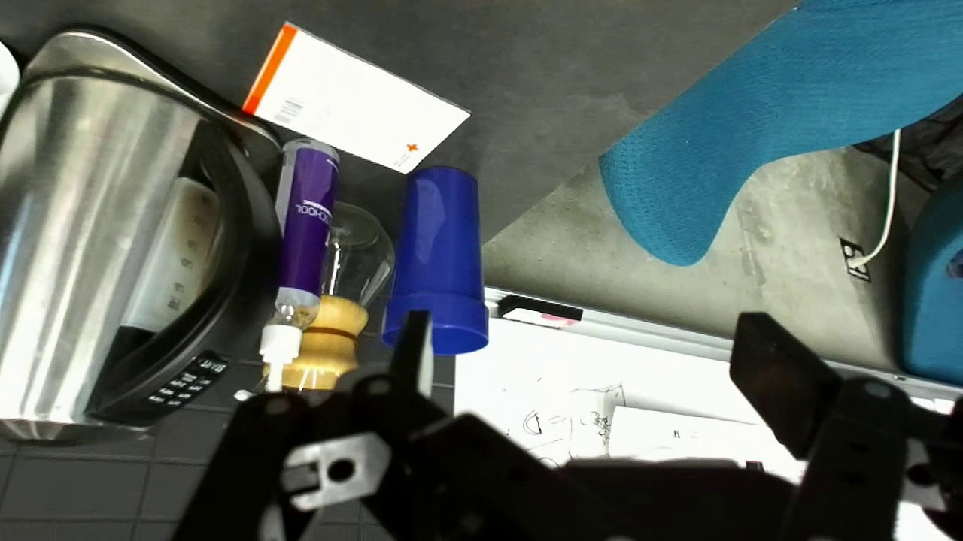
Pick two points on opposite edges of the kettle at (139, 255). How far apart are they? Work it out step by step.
Real size ≈ 24.3 cm
Edge pixels: (139, 52), (139, 433)
Size in pixels = 433 − 52 = 381 px
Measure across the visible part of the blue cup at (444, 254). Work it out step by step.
Real size ≈ 15.8 cm
Edge pixels: (433, 348), (456, 169)
Size in pixels = √((456 − 433)² + (348 − 169)²) = 180 px
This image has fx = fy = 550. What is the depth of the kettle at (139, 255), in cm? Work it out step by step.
Depth = focal length × real size / size in pixels = 550 × 24.3 / 381 = 35.1 cm
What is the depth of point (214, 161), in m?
0.368
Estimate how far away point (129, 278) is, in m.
0.335
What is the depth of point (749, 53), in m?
0.880
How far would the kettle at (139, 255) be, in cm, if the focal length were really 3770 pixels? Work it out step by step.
Depth = focal length × real size / size in pixels = 3770 × 24.3 / 381 = 240.4 cm
